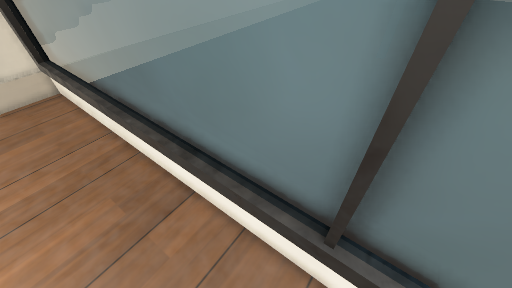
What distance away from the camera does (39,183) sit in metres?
0.713

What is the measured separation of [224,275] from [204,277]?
1.82 inches

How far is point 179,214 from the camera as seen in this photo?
632 millimetres

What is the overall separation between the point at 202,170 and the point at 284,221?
0.188 m

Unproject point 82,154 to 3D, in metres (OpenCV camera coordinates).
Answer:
(-0.639, 0.039, 0.812)

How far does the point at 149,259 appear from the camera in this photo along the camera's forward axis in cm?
54.2

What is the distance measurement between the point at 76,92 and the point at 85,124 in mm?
290

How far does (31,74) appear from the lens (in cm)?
103.5

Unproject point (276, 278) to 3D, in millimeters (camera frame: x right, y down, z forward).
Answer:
(48, 312, 512)

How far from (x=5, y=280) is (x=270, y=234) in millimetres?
620

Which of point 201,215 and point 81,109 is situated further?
point 81,109

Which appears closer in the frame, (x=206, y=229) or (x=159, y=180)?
(x=206, y=229)

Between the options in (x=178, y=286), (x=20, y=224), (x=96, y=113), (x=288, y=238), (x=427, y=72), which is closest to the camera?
(x=427, y=72)

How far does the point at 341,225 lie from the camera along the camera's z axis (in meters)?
0.284

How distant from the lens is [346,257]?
31.8 cm

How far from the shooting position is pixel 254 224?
0.554 metres

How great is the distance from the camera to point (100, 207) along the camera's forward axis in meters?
0.649

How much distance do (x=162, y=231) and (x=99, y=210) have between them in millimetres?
213

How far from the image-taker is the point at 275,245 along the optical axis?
1.792 feet

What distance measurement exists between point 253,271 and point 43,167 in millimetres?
801

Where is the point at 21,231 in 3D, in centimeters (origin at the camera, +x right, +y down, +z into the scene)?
(-63.3, 23.6, 59.4)

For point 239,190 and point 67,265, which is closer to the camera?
point 239,190

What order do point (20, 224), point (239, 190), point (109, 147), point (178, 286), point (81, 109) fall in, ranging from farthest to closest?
point (81, 109), point (109, 147), point (20, 224), point (178, 286), point (239, 190)
